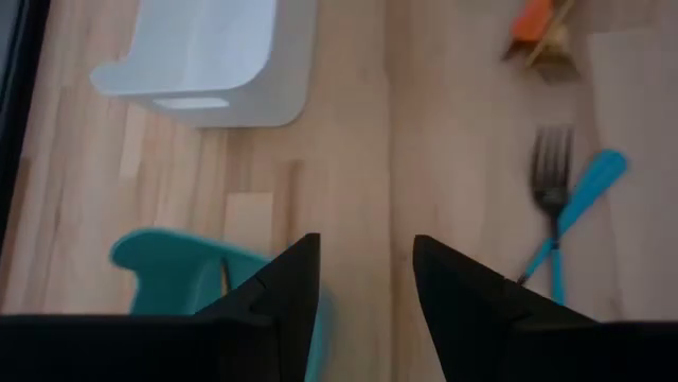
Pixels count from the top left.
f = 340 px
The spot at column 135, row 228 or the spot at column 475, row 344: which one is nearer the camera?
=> The spot at column 475, row 344.
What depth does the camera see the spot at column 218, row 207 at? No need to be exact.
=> 29 centimetres.
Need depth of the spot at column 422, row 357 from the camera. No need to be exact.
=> 23 centimetres.
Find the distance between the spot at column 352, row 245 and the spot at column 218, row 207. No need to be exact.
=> 12 centimetres.
